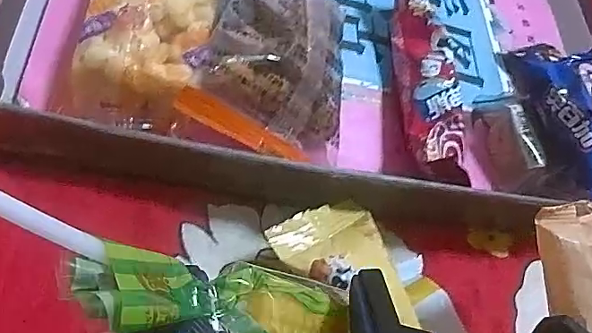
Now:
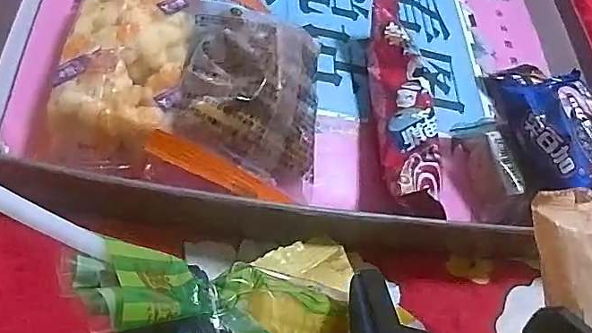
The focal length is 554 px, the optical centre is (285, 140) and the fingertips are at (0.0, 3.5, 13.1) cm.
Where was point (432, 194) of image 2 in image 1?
[457, 162]
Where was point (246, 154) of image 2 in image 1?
[274, 115]
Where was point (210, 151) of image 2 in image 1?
[238, 111]
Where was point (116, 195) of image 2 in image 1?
[142, 152]
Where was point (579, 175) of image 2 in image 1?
out of view
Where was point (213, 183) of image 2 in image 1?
[240, 142]
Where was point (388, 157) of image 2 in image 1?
[412, 126]
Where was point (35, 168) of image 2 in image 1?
[58, 122]
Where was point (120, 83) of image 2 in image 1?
[147, 40]
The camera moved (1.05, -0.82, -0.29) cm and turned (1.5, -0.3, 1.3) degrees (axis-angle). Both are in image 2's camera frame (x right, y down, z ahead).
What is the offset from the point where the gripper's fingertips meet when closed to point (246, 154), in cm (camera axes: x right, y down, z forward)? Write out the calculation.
Same point in image 1: (274, 115)
Lens distortion: small
With the camera's turn undone = (274, 115) rotated by (-1.5, 0.3, -1.3) degrees = (277, 130)
Disparity in x = 277 - 246 = 31 px
Pixels from centre = 277 - 285 = -8 px
Depth = (focal length * move right - pixels from centre * move ahead) / disparity = (554 * 1.05 - (-8) * (-0.29)) / 31 = (581.7 - 2.32) / 31 = 579.38 / 31 = 18.7 cm
Right of the camera = (x - centre x) * depth / focal length = (246 - 285) * 18.7 / 554 = -1.3 cm
Down from the camera = (y - centre y) * depth / focal length = (154 - 140) * 18.7 / 554 = 0.5 cm
From the fingertips = (right, down, depth) - fingertips = (-1.3, 0.5, 18.7) - (0.0, 3.5, 13.1) = (-1.3, -3.0, 5.6) cm
Between the fingers? no
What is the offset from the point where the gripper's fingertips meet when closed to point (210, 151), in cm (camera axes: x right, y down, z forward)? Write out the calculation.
Same point in image 1: (238, 111)
Lens distortion: small
With the camera's turn undone = (238, 111) rotated by (-1.5, 0.3, -1.3) degrees = (240, 127)
Disparity in x = 240 - 210 = 30 px
Pixels from centre = 240 - 285 = -45 px
Depth = (focal length * move right - pixels from centre * move ahead) / disparity = (554 * 1.05 - (-45) * (-0.29)) / 30 = (581.7 - 13.05) / 30 = 568.65 / 30 = 19.0 cm
Right of the camera = (x - centre x) * depth / focal length = (210 - 285) * 19.0 / 554 = -2.6 cm
Down from the camera = (y - centre y) * depth / focal length = (151 - 140) * 19.0 / 554 = 0.4 cm
From the fingertips = (right, down, depth) - fingertips = (-2.6, 0.4, 19.0) - (0.0, 3.5, 13.1) = (-2.6, -3.1, 5.9) cm
Between the fingers? no
